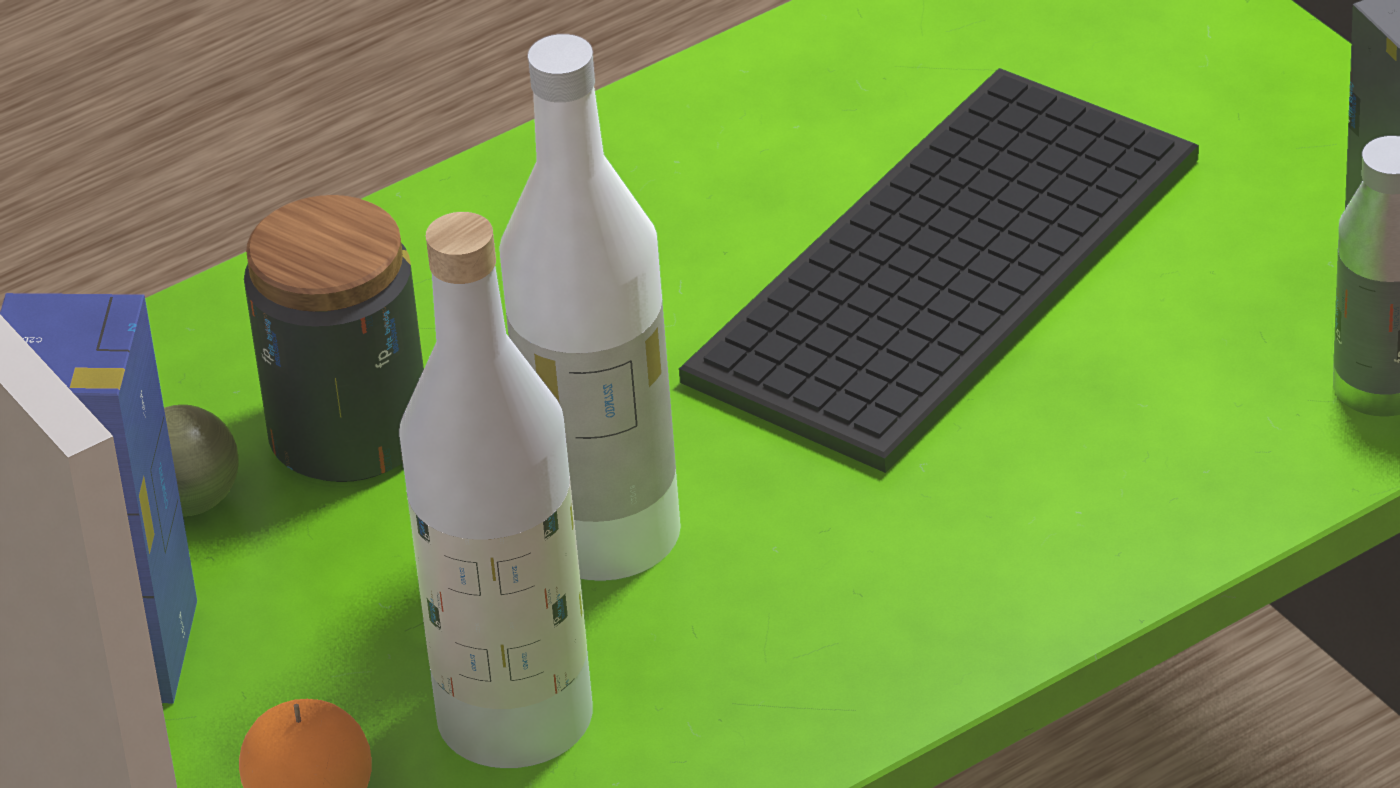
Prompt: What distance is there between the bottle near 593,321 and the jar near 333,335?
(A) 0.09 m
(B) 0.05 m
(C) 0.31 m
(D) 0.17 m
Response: D

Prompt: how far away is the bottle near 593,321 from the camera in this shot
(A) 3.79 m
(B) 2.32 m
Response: B

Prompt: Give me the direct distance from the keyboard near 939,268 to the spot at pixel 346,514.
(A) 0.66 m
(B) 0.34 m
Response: B

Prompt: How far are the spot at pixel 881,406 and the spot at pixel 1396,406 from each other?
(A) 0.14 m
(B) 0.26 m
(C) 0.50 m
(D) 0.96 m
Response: B

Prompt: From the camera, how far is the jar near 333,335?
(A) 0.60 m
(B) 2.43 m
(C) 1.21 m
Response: B

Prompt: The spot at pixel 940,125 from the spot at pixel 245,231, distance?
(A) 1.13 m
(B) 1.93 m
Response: A

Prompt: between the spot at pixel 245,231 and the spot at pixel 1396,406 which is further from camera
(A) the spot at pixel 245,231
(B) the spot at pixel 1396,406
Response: A

